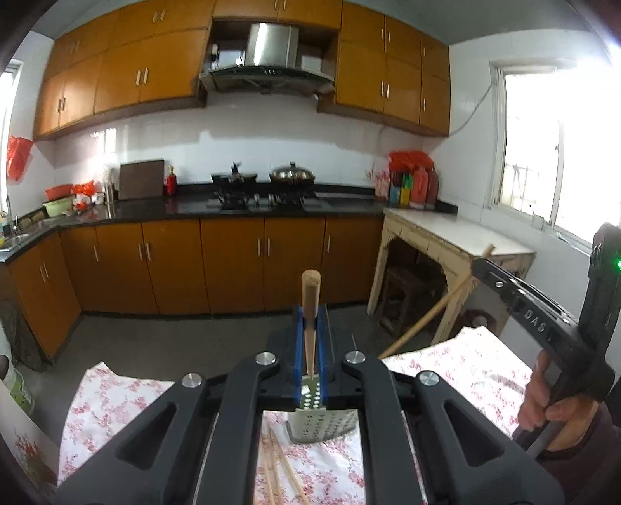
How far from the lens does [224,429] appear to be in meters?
0.047

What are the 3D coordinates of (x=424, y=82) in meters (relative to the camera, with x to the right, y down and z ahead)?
(0.950, -1.408, 1.423)

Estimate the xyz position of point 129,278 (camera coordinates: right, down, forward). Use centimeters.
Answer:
(-117.8, 16.3, 122.8)

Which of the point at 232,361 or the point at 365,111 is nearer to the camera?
the point at 232,361

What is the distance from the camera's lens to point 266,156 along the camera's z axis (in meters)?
1.729

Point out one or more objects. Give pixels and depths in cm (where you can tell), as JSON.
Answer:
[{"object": "grey perforated holder", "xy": [322, 422], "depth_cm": 29.7}, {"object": "wooden chopstick", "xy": [311, 295], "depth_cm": 10.5}, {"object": "floral tablecloth", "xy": [117, 396]}]

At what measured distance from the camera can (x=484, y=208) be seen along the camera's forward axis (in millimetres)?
1446

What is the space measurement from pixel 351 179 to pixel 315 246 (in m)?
0.832

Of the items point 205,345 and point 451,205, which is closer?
point 205,345

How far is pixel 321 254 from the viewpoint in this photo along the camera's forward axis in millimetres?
1544

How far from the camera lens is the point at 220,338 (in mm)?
1367

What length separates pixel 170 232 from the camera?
121.3cm

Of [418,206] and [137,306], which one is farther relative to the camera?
[418,206]

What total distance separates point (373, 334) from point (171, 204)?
5.278 ft

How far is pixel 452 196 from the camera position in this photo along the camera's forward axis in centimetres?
176.1

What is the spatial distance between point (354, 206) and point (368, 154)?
2.167 feet

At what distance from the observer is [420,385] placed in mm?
63

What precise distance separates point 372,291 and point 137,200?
1931 millimetres
